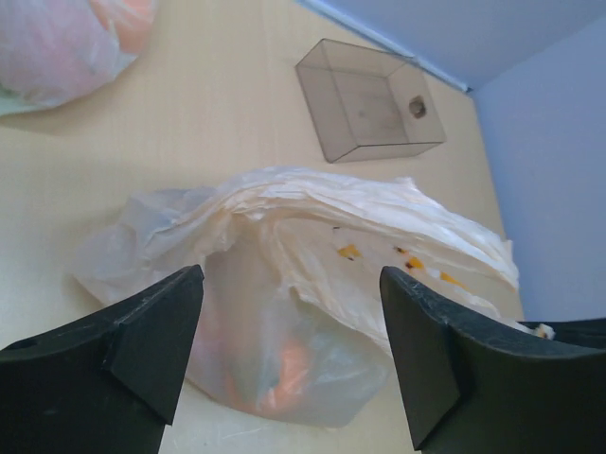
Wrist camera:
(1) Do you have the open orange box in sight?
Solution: No
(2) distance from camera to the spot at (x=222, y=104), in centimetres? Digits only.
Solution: 44.0
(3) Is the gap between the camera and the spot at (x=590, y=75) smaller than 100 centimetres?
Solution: Yes
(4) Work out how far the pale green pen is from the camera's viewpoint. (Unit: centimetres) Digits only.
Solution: Can't see any pale green pen
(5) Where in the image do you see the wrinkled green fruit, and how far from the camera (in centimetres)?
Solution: No wrinkled green fruit visible
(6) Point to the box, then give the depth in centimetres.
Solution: (x=368, y=99), 62.3 centimetres
